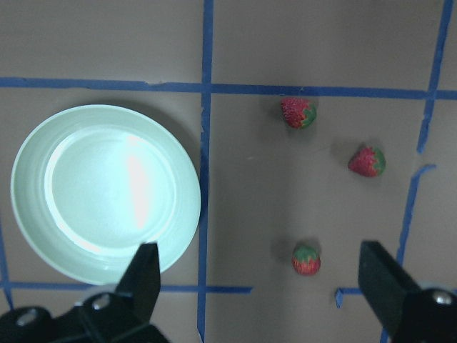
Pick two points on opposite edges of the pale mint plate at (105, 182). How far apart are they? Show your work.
True size ≈ 19.7 cm
Edge pixels: (14, 213), (195, 171)
Apparent size = √((195 − 14)² + (213 − 171)²) = 186 px
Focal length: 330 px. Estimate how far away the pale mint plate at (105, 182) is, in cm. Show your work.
Depth = focal length × true size / apparent size = 330 × 19.7 / 186 = 35.0 cm
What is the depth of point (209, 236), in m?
0.392
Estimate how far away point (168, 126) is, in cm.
35.6
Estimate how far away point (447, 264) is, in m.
0.409
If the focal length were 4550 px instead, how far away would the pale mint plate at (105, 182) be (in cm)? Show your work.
Depth = focal length × true size / apparent size = 4550 × 19.7 / 186 = 481.9 cm
